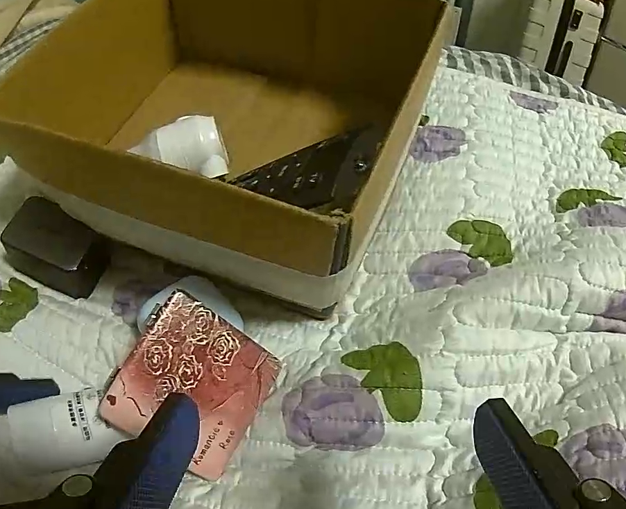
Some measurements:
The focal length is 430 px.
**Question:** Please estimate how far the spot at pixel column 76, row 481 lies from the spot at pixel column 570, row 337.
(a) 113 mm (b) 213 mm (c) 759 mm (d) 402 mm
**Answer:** (b) 213 mm

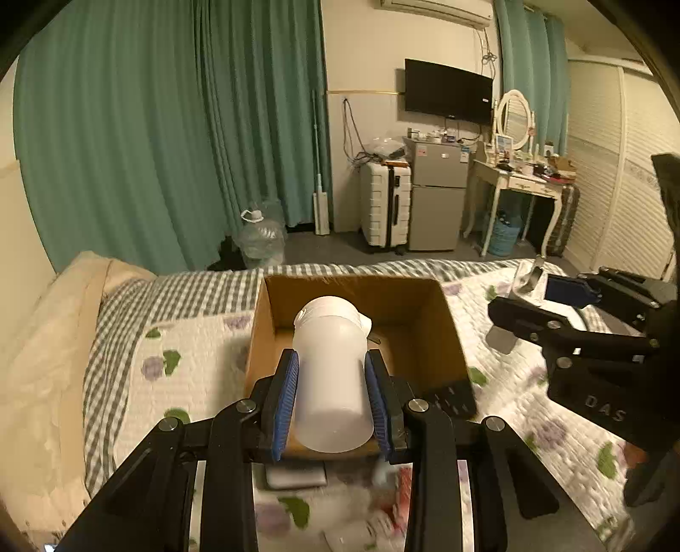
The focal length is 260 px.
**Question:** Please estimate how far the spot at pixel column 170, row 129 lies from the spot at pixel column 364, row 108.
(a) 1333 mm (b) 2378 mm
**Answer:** (a) 1333 mm

